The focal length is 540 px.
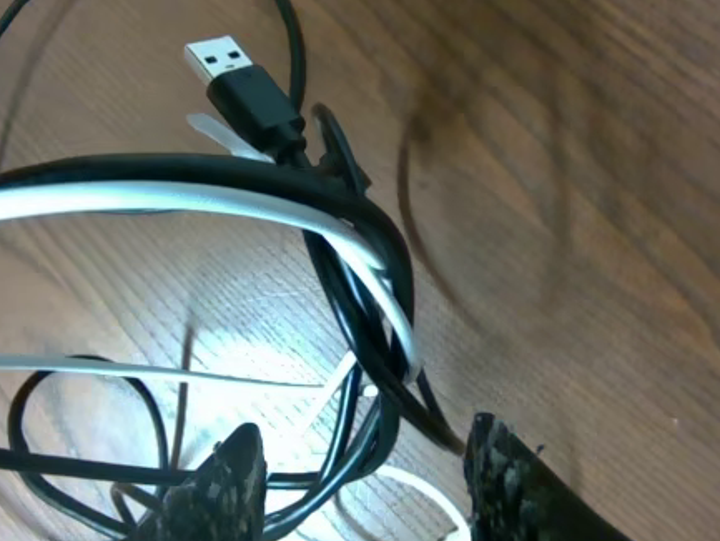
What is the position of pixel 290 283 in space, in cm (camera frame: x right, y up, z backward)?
(-3.4, -0.6, -26.1)

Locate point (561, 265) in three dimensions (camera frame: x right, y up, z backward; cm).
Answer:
(8.6, 0.2, -23.2)

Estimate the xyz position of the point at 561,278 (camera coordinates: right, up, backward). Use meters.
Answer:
(0.086, -0.004, -0.232)

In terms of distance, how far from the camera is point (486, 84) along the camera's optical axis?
24.1 centimetres

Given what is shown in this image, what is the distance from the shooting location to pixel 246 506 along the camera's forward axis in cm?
8.0

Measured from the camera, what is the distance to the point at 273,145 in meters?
0.113

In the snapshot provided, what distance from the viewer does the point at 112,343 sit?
0.284 meters

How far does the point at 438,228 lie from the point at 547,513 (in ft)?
0.598

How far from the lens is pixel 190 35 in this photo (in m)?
0.276

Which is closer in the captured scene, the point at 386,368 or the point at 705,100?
the point at 386,368

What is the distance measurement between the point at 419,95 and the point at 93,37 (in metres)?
0.182

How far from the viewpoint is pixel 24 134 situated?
0.299 m

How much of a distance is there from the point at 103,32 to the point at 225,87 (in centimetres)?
22.4

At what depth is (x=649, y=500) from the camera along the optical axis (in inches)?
8.76

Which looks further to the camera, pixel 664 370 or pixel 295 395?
pixel 295 395

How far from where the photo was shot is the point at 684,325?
22.1 cm

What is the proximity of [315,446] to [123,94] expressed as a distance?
0.208 m

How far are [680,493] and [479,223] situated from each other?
0.138m

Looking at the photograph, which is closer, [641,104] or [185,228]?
[641,104]

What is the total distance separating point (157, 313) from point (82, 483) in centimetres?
10.3

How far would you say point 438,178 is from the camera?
245 millimetres

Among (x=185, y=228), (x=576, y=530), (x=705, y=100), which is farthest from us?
(x=185, y=228)

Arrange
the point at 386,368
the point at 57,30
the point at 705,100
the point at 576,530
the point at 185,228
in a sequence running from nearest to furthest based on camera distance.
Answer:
the point at 576,530, the point at 386,368, the point at 705,100, the point at 185,228, the point at 57,30
